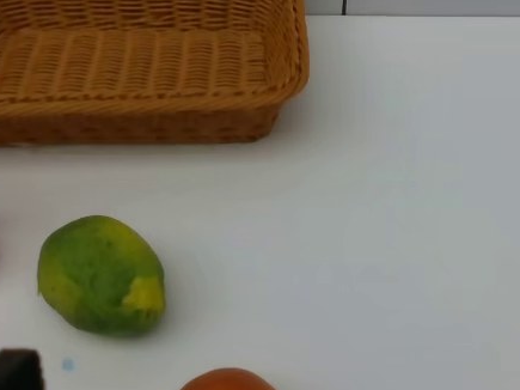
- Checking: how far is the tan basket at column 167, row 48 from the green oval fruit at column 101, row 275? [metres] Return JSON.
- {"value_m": 0.28}
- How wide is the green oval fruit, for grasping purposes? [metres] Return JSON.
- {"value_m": 0.07}
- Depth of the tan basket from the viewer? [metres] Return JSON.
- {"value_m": 0.62}
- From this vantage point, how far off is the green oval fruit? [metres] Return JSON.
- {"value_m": 0.39}
